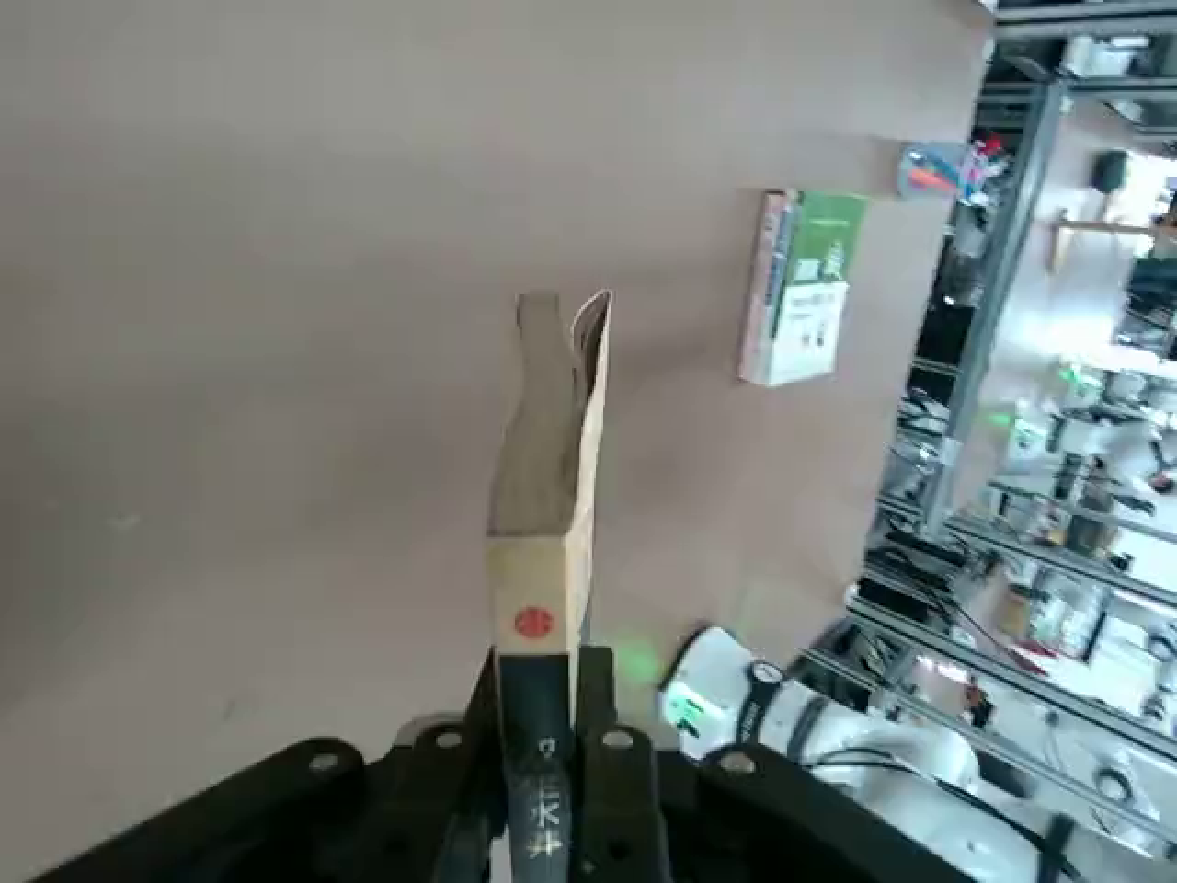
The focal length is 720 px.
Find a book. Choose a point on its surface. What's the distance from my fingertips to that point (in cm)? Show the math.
Where the fingertips would meet: at (554, 683), depth ≈ 15.6 cm
Book: at (806, 238), depth ≈ 86.1 cm
Forward = object depth - fingertip depth = 86.1 - 15.6 = 70.5 cm
Right of the fingertips ≈ 26.8 cm
Down from the fingertips ≈ -30.9 cm
Total distance = √(forward² + right² + down²) = √(70.5² + 26.8² + (-30.9)²) = 81.5 cm
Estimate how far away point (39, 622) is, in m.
0.410
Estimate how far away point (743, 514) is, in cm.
106.8
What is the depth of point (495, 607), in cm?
10.2
